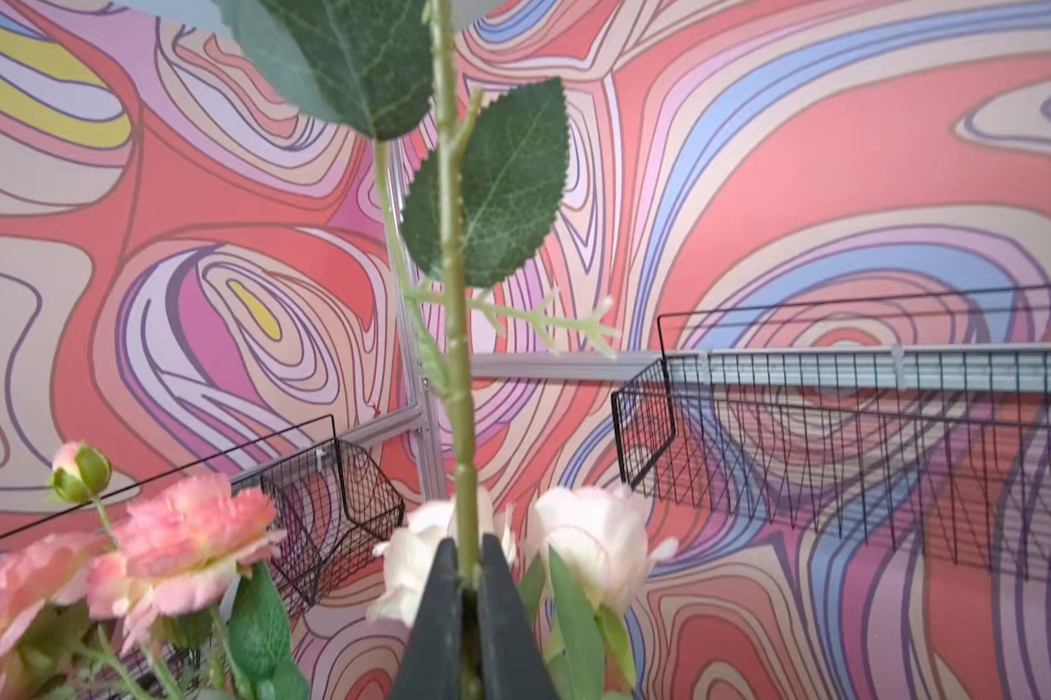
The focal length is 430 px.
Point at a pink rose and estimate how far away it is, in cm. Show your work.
Pixel: (196, 534)
Edge pixels: (147, 501), (209, 606)
Size in the image = √((209 - 147)² + (606 - 501)²) = 122 px
Physical size ≈ 5.1 cm
Distance from the camera = focal length · physical size / size in the image = 430 · 5.1 / 122 = 18.0 cm
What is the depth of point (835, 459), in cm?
44.4
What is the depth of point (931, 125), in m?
0.38
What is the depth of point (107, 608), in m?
0.18
